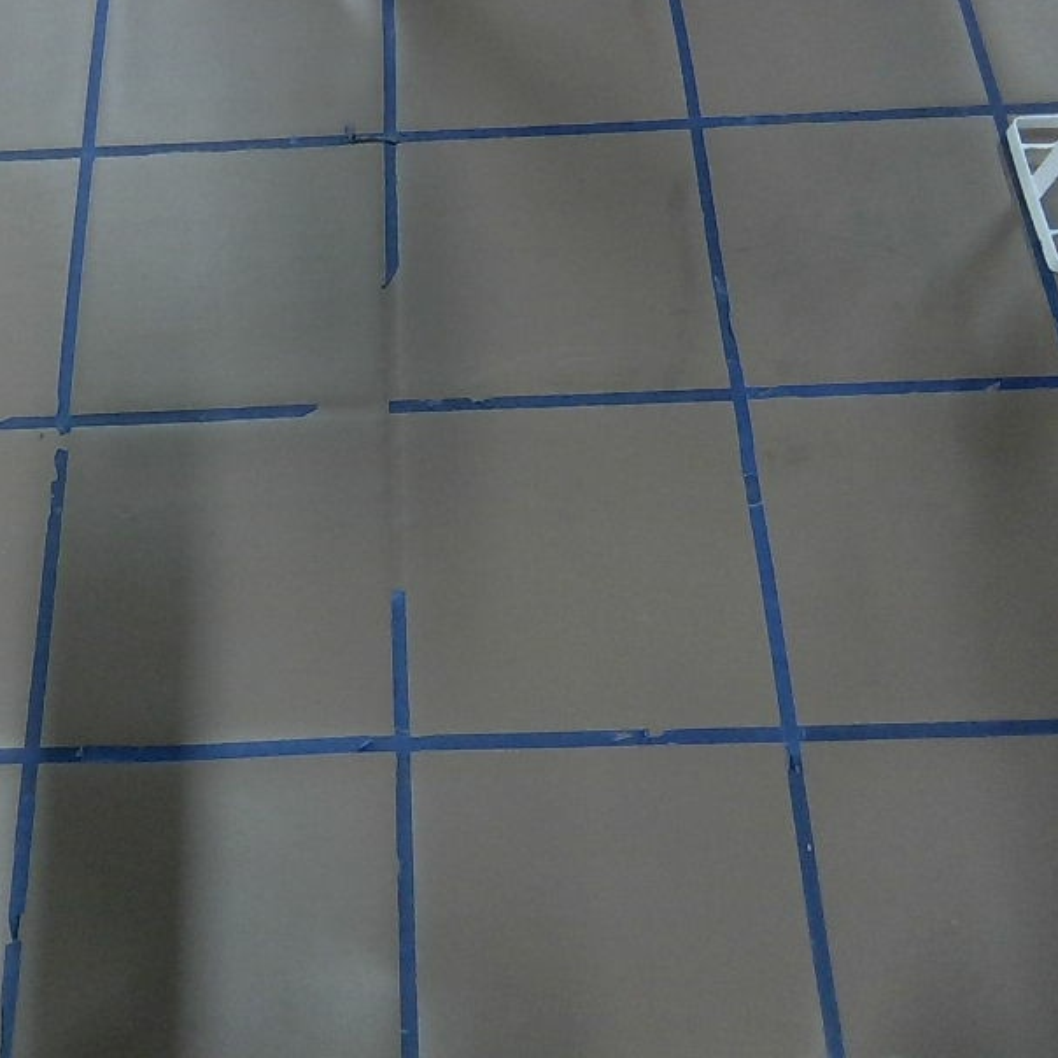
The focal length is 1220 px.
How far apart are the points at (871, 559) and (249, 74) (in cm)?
61.2
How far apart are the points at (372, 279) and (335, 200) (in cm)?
7.7
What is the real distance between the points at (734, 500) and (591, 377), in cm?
13.3
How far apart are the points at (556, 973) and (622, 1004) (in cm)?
4.1
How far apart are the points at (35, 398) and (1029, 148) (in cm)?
77.5
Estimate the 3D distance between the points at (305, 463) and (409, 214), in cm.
22.1
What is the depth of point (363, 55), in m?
1.02
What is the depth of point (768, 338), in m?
0.89
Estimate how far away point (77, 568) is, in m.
0.85
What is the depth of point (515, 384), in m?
0.89
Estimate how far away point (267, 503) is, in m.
0.86
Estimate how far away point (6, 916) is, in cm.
75.5
